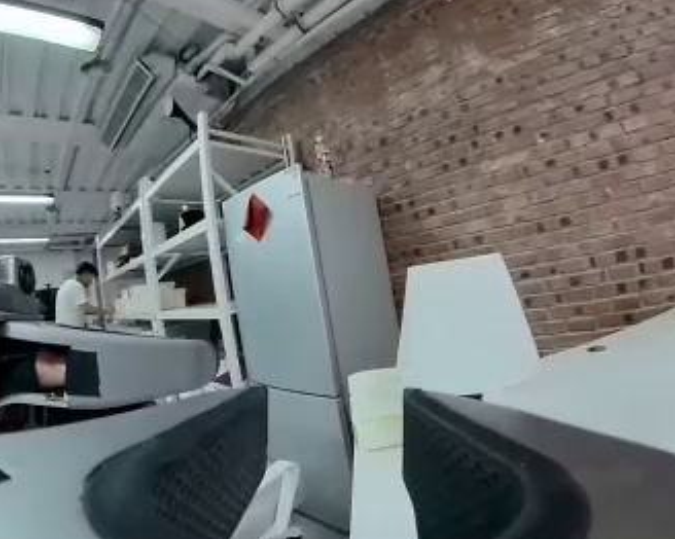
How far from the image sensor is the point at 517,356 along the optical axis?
370 millimetres

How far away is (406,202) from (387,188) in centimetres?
13.0

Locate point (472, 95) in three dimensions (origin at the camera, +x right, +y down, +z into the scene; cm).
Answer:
(61.2, -76.6, 120.1)

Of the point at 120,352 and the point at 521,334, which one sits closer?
the point at 120,352

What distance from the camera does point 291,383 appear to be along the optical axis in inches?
46.78

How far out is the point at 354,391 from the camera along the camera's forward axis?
78.1 centimetres

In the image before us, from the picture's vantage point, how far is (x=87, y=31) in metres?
1.058

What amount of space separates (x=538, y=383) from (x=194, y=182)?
200.1 cm

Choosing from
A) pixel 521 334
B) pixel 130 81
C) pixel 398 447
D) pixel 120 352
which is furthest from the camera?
pixel 130 81

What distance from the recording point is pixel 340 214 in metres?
1.225

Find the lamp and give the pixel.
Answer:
(468,321)

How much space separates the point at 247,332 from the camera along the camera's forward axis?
1.322m

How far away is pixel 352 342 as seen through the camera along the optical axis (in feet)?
3.851

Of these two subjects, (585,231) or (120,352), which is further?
(585,231)

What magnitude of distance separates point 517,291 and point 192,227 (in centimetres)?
153.1

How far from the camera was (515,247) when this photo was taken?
118.9 centimetres

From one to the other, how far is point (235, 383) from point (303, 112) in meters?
1.615

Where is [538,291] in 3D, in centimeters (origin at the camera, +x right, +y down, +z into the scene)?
(81.6, 10.1, 115.2)
